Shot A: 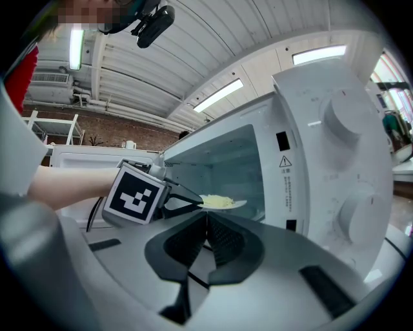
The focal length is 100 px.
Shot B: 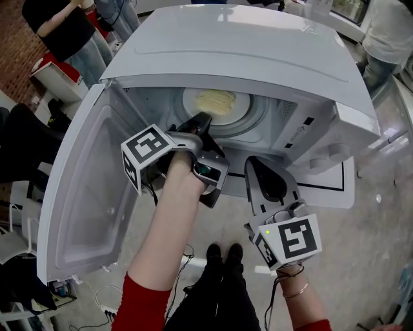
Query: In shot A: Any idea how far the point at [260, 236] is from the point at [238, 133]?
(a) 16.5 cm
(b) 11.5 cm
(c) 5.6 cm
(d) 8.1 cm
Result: b
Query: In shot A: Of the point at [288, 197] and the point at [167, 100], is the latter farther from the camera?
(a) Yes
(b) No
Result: a
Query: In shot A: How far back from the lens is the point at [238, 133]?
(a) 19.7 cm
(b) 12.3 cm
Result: b
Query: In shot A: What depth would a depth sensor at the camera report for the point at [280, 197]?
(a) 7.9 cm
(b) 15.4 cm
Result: a
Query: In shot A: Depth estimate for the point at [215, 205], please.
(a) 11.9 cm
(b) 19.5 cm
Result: b
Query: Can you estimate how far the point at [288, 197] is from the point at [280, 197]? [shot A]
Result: 0.8 cm
